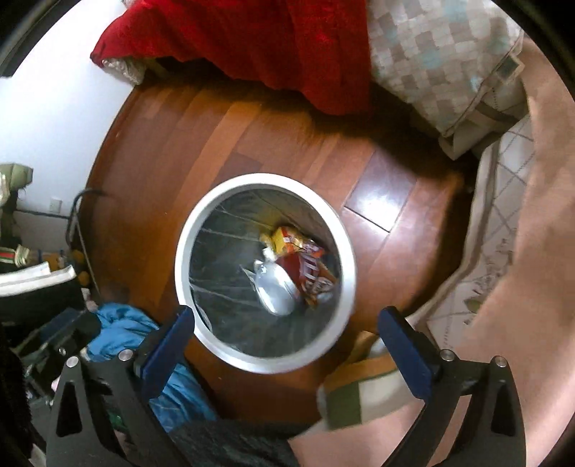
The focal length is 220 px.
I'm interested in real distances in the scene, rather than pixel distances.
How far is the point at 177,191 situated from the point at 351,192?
54.9cm

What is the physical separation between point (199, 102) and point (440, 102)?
0.802m

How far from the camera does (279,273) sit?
1.390 ft

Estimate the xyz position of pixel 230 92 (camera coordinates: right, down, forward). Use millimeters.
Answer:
(-191, -533, 632)

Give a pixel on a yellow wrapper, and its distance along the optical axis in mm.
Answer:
(284, 240), 436 mm

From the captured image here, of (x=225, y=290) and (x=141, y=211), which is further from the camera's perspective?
(x=141, y=211)

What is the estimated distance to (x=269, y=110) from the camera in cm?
57.2

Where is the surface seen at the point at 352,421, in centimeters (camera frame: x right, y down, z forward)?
(7.0, 18.6, 17.0)

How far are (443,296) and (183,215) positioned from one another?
0.702 meters

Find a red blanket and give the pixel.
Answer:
(251, 43)

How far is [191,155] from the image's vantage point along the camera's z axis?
665mm

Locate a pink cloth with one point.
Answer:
(521, 252)

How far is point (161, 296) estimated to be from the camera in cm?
67.3

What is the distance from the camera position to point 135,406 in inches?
1.67

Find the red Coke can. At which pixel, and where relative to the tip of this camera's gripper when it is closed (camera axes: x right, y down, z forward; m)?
(306, 269), offset (0.038, 0.012, 0.287)

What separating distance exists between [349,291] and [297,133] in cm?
47.2

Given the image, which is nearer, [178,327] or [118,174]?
[178,327]

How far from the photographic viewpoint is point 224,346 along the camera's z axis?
27.4 cm

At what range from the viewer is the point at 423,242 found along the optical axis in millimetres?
425

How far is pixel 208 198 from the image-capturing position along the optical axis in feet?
0.940

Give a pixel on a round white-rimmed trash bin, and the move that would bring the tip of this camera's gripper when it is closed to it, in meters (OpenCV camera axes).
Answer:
(183, 244), offset (-0.149, -0.035, 0.171)

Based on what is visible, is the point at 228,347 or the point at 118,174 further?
the point at 118,174

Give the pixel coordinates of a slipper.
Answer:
(359, 391)
